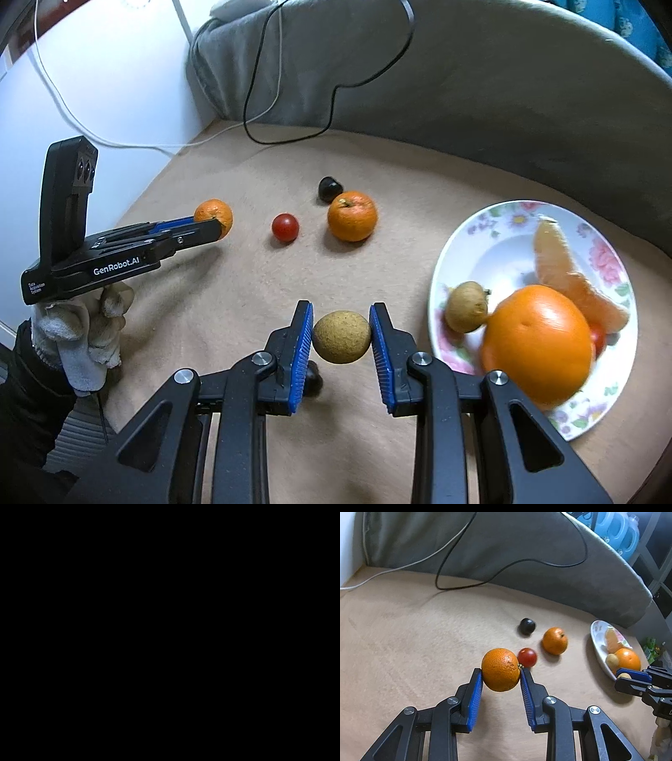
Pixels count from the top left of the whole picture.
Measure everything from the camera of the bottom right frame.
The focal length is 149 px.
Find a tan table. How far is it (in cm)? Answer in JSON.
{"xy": [396, 648], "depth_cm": 13.8}
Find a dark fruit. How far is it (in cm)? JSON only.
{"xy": [527, 626], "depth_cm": 21.5}
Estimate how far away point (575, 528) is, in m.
0.196
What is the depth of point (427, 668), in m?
0.140
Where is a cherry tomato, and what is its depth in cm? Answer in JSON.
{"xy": [527, 657], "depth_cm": 17.5}
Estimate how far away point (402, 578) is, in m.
0.212
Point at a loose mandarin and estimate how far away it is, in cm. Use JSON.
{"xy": [555, 640], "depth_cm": 19.9}
